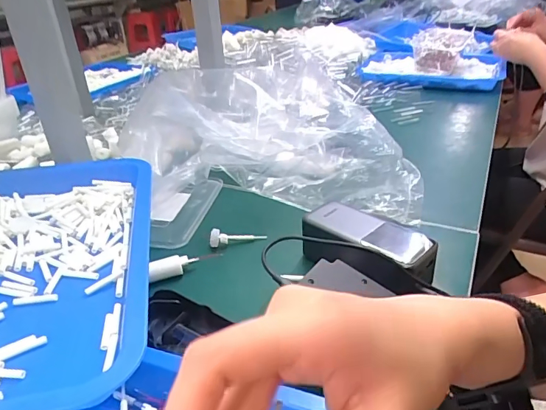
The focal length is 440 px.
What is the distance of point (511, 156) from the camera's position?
1.099m

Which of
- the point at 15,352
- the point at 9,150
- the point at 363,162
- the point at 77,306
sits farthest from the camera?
the point at 9,150

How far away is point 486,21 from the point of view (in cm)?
141.6

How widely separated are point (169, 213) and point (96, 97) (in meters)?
0.714

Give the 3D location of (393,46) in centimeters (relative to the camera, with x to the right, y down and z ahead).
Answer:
(33.0, -43.6, 120.0)

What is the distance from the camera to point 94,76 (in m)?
1.284

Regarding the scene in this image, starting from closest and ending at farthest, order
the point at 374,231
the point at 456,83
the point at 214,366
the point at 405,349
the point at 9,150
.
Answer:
the point at 214,366
the point at 405,349
the point at 374,231
the point at 9,150
the point at 456,83

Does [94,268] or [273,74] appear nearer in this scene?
[94,268]

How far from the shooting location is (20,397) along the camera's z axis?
0.257m

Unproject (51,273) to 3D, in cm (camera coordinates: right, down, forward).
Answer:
(-18.0, 5.5, 35.6)

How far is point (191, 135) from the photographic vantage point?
574mm

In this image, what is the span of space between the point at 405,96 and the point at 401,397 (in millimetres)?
792

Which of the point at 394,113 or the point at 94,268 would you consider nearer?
the point at 94,268

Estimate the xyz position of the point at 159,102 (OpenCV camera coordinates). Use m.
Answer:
(-0.158, -0.143, 0.610)

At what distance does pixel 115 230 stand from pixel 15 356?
0.494 ft

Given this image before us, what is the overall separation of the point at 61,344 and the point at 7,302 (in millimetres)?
68

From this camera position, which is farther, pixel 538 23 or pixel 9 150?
pixel 538 23

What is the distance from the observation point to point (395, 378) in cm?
15.0

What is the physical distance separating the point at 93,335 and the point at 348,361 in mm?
216

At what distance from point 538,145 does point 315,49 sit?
586 mm

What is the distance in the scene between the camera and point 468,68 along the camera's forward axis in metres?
0.985

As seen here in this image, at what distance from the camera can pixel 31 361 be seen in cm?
27.9

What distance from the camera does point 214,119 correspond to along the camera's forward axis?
0.628 metres
